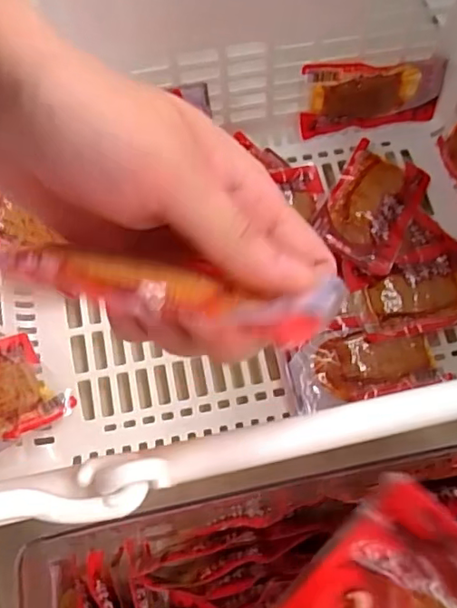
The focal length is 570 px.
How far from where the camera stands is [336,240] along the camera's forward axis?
41.0 cm

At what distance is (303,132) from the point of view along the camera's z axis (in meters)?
0.457

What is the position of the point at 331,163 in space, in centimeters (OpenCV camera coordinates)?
(8.4, -11.4, 46.2)

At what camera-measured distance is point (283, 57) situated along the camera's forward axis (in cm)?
40.8

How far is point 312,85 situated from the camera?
1.405 feet

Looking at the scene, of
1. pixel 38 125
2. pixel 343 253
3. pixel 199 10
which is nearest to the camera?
pixel 38 125

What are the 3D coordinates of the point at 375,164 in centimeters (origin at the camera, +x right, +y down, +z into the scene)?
(11.6, -10.9, 44.3)

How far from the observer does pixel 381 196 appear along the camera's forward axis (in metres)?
0.424

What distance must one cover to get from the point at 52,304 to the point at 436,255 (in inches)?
11.28

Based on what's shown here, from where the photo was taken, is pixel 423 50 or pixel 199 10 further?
pixel 423 50

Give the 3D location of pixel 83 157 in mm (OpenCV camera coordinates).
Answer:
(-39, -40, 158)

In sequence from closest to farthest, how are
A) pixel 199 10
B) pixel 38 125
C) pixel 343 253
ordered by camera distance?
pixel 38 125
pixel 199 10
pixel 343 253

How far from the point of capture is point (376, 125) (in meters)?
0.465

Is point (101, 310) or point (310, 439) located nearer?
point (310, 439)

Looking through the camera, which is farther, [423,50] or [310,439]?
[423,50]

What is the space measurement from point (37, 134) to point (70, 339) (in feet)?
0.903

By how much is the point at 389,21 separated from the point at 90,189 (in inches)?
12.52

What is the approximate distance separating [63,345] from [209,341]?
27.0cm

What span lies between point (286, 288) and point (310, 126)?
1.054 feet

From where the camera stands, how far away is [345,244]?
0.411 metres

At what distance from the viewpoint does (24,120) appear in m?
0.165

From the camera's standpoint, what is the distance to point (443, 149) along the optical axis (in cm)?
44.8

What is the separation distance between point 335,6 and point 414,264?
182 millimetres
